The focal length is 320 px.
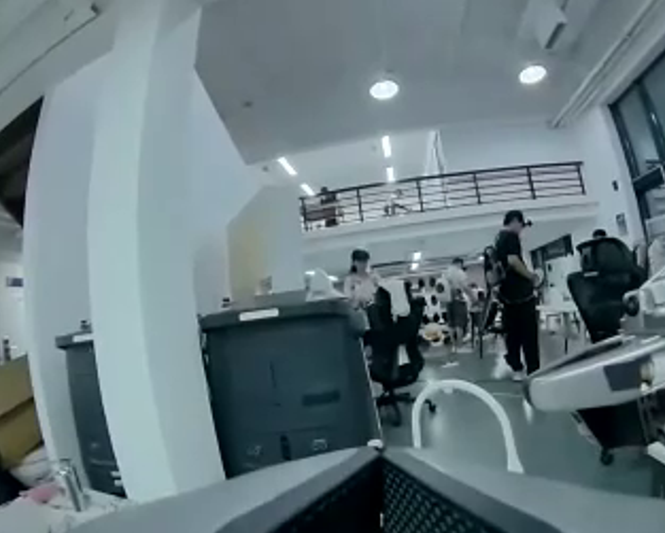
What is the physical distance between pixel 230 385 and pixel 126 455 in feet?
1.30

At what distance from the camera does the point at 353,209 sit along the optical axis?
674.0 cm

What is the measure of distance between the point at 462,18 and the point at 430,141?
103.69 inches

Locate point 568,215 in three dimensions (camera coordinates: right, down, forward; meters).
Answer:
(4.761, -1.151, 5.483)

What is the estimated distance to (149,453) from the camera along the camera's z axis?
758 millimetres

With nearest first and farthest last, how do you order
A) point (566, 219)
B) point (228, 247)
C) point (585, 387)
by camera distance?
point (585, 387) → point (228, 247) → point (566, 219)

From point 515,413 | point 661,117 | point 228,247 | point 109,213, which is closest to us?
point 109,213

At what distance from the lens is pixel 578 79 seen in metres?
4.46

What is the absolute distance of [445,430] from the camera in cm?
216.6

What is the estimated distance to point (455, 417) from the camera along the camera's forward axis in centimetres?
235.6

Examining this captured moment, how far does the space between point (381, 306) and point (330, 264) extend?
13.529 ft

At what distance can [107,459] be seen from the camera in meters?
1.10

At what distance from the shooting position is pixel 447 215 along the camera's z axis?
613.4 centimetres

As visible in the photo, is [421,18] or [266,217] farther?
[421,18]

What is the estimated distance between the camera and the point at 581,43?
4.03 m

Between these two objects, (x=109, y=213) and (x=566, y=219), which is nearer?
(x=109, y=213)

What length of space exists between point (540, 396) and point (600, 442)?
0.09 meters

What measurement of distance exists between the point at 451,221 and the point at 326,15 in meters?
4.22

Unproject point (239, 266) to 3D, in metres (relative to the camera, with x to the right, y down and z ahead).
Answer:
(-0.811, -0.005, 2.784)

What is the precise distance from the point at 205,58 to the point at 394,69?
10.300 feet

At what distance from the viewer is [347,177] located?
6.78 meters

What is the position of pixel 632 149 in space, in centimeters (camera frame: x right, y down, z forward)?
(545.4, -236.7, 431.6)
